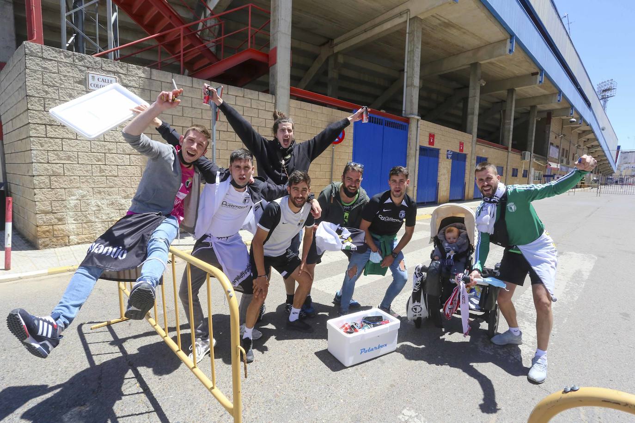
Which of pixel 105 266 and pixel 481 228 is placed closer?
pixel 105 266

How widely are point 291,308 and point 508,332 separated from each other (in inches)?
94.3

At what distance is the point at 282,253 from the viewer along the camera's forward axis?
11.7ft

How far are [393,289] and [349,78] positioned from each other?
18.1 meters

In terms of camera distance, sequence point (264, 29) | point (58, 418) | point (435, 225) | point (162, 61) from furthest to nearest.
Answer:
1. point (264, 29)
2. point (162, 61)
3. point (435, 225)
4. point (58, 418)

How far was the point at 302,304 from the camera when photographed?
374 centimetres

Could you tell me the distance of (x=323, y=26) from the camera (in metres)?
15.2

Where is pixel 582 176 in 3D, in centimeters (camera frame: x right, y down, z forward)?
(244, -32, 307)

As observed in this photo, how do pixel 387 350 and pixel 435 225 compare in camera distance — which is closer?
pixel 387 350

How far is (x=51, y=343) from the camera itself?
2121 millimetres

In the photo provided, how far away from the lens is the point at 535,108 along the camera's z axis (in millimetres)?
28594

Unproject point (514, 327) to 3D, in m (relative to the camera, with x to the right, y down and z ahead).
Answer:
(2.12, 1.25, 3.58)

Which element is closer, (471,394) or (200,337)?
(471,394)

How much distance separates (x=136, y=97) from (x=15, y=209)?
7.82 metres

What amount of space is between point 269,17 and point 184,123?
9.31m

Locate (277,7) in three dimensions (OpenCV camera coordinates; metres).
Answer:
(-1.16, -5.95, 9.67)

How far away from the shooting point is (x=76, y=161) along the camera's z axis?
21.7 ft

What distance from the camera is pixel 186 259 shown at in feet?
8.45

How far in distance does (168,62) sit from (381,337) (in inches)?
404

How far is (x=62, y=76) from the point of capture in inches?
252

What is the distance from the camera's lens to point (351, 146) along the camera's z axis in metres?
12.7

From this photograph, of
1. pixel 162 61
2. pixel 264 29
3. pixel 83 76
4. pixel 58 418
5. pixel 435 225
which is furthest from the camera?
pixel 264 29

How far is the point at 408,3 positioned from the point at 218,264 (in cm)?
1419
